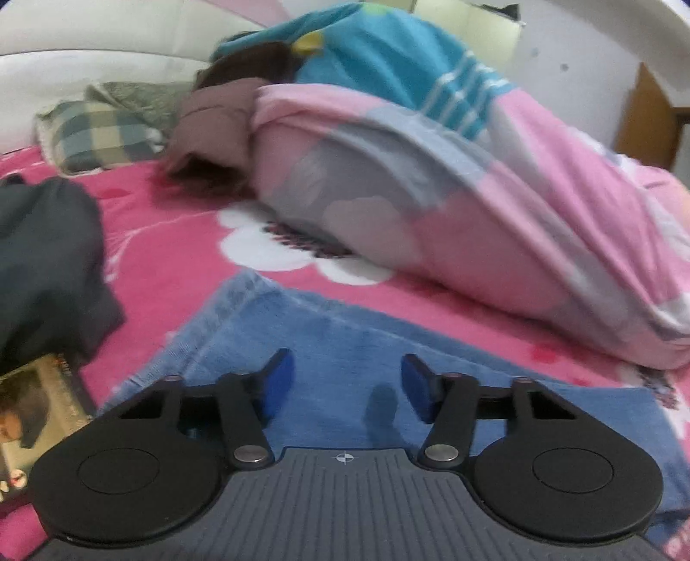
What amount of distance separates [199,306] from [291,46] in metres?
0.454

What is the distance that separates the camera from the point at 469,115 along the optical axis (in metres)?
0.305

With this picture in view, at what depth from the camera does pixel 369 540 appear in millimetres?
39

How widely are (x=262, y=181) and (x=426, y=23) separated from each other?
32.6 centimetres

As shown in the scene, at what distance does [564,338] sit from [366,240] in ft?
0.982

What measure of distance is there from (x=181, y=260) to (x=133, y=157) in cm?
31.0

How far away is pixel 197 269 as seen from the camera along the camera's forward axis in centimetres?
26.5

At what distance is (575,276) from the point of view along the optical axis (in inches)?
11.43

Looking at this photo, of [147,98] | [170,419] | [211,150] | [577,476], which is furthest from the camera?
[147,98]

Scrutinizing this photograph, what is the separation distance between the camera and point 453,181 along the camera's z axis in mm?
295

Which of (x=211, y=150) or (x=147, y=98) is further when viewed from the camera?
(x=147, y=98)

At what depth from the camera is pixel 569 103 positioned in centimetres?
176.3

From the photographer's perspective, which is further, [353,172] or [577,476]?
[353,172]

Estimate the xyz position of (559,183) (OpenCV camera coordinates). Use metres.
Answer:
(0.228, -0.106, 0.278)

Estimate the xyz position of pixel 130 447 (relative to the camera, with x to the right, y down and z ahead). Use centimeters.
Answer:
(-4.8, 3.7, 5.3)

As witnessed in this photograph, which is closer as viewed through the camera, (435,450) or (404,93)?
(435,450)

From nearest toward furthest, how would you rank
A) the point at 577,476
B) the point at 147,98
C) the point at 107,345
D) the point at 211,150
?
the point at 577,476 < the point at 107,345 < the point at 211,150 < the point at 147,98

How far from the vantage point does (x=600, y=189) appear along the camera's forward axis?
26.8 centimetres

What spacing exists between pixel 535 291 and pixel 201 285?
0.343 metres

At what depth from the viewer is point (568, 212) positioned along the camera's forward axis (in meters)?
0.279

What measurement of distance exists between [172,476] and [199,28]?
1038 mm

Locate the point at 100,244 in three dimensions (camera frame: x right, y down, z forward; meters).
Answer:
(-0.190, -0.030, 0.197)

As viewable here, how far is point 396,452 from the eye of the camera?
6.3cm
